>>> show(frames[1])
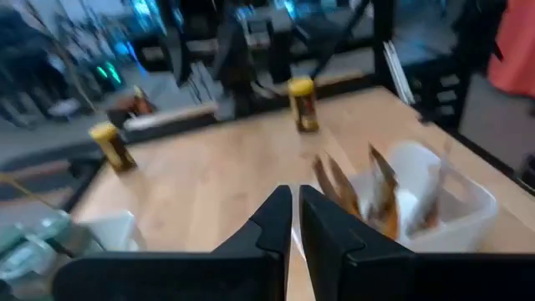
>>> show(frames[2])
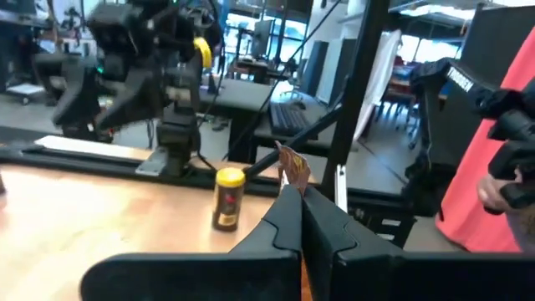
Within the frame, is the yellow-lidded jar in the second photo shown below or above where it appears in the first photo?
below
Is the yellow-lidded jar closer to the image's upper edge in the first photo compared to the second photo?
yes
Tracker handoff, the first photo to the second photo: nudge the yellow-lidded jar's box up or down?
down
